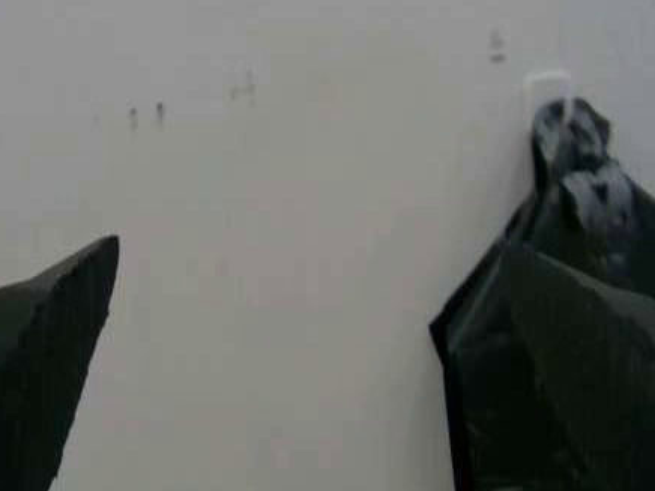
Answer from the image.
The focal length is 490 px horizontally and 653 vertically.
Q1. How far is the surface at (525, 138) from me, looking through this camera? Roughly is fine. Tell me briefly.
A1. Looks like 583 mm.

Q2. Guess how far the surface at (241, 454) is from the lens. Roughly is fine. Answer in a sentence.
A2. The depth is 547 mm.

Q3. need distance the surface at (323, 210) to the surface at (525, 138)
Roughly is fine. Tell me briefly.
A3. Around 235 mm.

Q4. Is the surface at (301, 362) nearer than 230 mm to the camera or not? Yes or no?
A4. No.

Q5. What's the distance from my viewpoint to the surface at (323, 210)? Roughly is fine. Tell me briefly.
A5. Depth: 561 mm.

